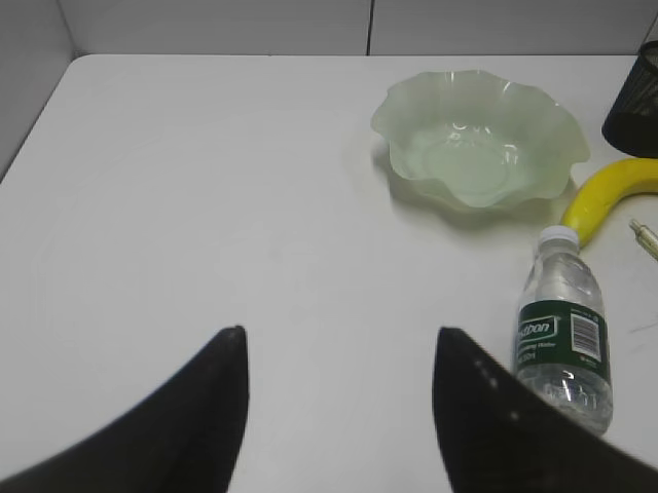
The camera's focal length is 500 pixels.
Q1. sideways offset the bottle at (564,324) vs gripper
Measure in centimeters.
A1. Lining my fingers up with the bottle at (564,324) takes a sideways move of 15.7 cm to the right.

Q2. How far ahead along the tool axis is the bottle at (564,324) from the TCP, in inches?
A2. The forward distance from the fingertips along the gripper's axis to the bottle at (564,324) is 8.0 in.

